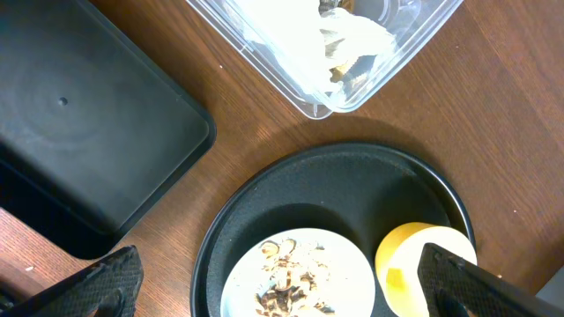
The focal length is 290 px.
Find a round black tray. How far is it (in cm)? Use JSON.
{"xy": [353, 189], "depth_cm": 34.8}
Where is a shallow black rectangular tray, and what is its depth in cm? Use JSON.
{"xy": [108, 132], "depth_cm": 29.2}
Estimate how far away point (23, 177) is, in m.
0.283
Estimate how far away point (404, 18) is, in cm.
33.2
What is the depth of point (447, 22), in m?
0.344
